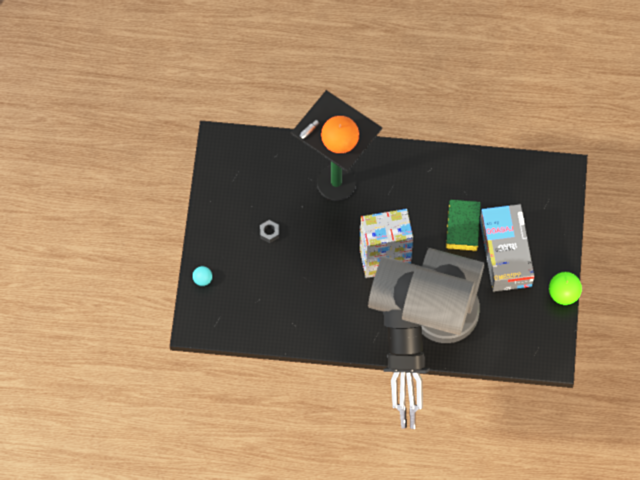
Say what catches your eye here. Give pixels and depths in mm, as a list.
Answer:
- sponge (463, 225): 4613 mm
- nut (267, 226): 4634 mm

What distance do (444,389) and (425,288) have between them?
130.7 cm

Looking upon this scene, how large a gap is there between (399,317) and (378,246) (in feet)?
0.677

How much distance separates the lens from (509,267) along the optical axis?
14.896ft

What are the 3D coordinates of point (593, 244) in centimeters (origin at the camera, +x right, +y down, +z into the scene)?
(69.4, 1.1, 557.4)

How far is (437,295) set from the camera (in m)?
4.151

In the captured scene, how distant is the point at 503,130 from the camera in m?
5.698

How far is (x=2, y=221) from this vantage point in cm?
560.9

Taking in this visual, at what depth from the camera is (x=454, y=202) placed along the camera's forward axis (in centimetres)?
463.3

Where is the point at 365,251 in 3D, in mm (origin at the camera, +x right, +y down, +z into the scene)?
(93, 24, 4494)

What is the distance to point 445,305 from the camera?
414.9 cm

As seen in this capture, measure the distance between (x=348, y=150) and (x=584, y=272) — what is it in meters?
1.336

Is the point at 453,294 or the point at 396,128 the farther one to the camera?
the point at 396,128

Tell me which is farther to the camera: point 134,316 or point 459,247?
point 134,316

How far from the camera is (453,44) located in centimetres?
579.5

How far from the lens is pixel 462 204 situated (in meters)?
4.631

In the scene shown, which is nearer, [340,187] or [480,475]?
[340,187]

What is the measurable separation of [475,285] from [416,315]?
22.2 cm
